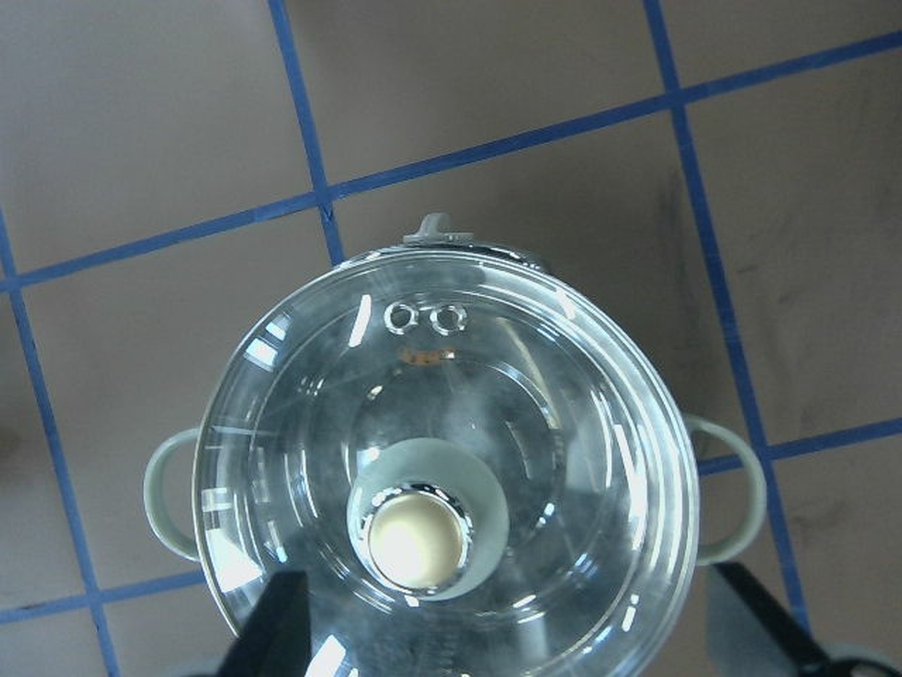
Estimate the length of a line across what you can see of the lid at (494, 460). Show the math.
Actual span: about 23.8 cm
Edges: (196, 462), (690, 459)
Span in the image = sqrt((690 - 196)^2 + (462 - 459)^2) = 494 px
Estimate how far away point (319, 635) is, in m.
0.340
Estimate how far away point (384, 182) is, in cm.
44.6
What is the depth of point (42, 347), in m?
0.478
